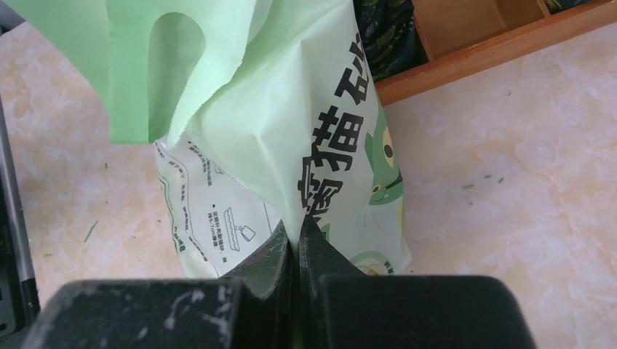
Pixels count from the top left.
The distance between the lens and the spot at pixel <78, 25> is 0.13 m.
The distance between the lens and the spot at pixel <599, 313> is 0.23 m.
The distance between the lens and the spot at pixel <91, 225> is 0.34 m.
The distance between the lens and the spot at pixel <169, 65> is 0.14 m.
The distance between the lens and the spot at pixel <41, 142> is 0.37 m.
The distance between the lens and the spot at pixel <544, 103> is 0.26 m.
